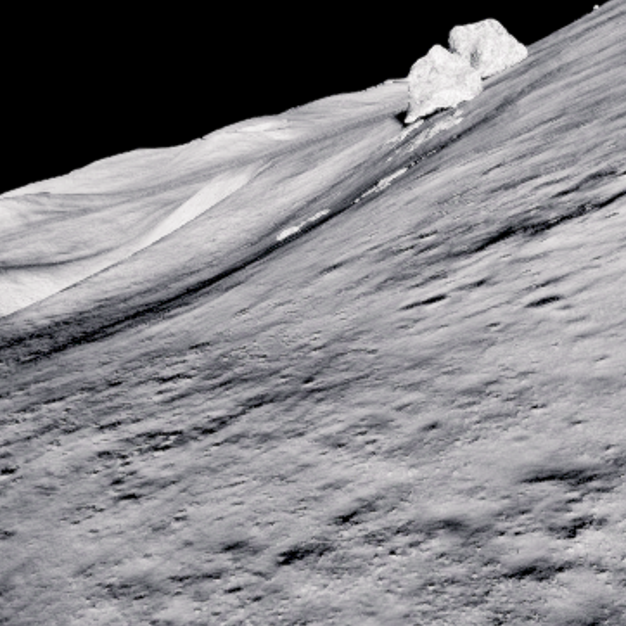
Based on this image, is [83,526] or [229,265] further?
[229,265]

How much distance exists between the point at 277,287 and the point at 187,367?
6.54 metres

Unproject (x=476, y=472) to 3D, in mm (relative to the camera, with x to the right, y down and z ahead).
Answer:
(2805, 2838, 9904)

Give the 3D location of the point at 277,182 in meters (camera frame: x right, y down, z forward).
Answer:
(-5.05, -16.69, 73.91)

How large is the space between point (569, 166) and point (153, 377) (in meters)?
17.5

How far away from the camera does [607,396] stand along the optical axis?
10577 millimetres

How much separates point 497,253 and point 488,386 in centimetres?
725

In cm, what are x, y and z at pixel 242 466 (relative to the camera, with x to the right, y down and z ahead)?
(-169, 364, 1271)

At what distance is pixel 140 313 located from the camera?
127 ft

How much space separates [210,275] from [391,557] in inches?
1495

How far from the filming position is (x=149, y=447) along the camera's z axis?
50.3ft

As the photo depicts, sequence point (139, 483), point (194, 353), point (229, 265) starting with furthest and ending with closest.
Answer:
1. point (229, 265)
2. point (194, 353)
3. point (139, 483)

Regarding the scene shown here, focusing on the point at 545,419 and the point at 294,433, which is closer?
the point at 545,419

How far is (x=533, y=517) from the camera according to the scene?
8592 millimetres

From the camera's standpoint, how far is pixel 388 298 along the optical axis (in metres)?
18.7

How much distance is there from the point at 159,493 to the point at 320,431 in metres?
4.19

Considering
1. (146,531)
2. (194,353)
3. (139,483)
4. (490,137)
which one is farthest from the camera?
(490,137)

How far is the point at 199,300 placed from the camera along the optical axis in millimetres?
31927

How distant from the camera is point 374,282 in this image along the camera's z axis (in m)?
20.5

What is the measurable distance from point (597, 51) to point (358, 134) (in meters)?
35.0

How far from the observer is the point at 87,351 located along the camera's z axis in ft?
103

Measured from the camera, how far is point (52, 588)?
10613 millimetres

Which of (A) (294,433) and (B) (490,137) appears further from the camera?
(B) (490,137)
